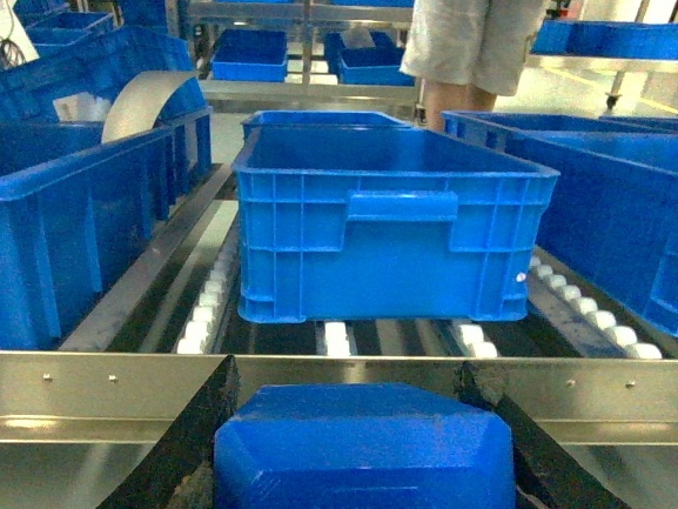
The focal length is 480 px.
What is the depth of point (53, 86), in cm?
82.0
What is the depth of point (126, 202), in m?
0.62
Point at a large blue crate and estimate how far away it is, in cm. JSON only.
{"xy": [423, 214], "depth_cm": 44.0}
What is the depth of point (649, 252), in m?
0.53
